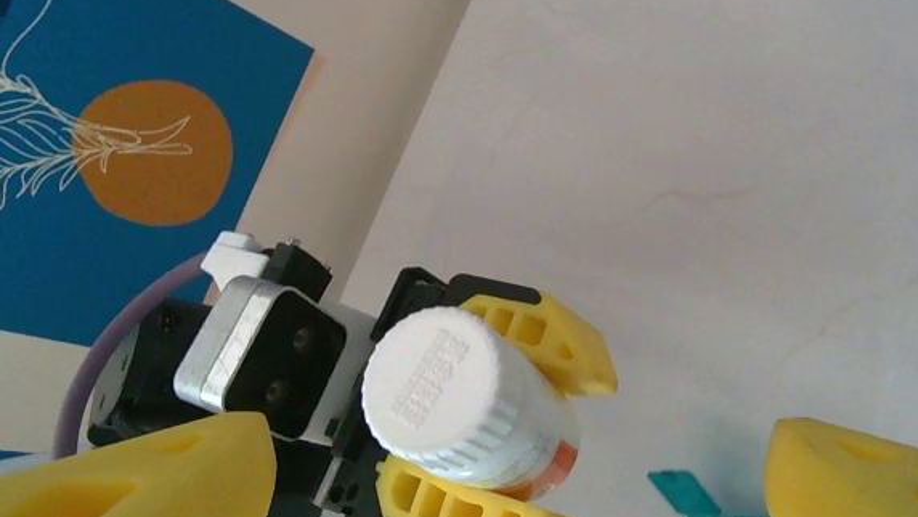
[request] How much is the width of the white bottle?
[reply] 0.040m
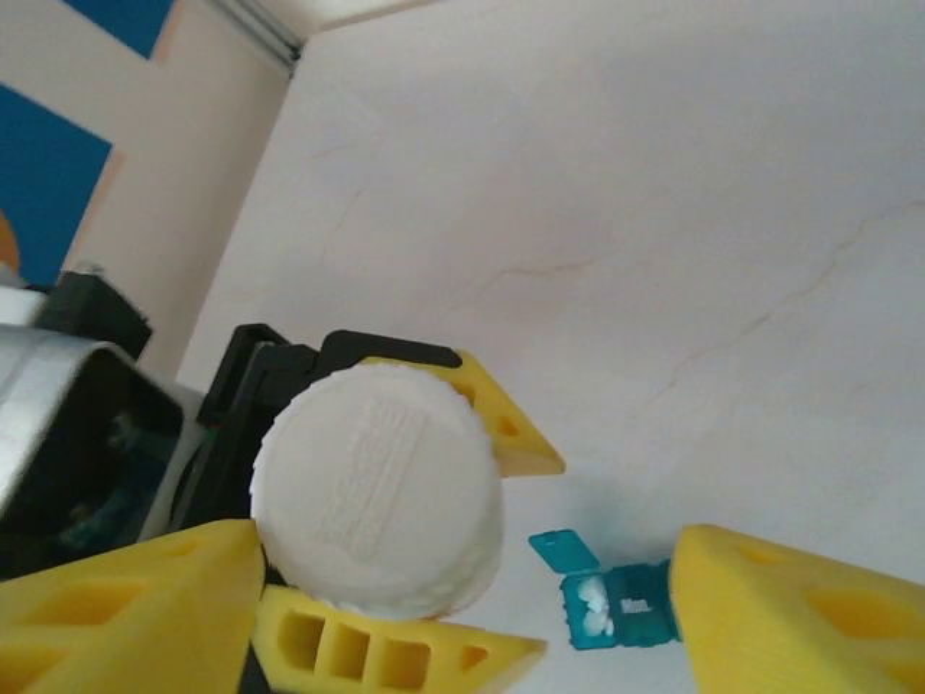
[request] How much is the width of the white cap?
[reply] 0.040m
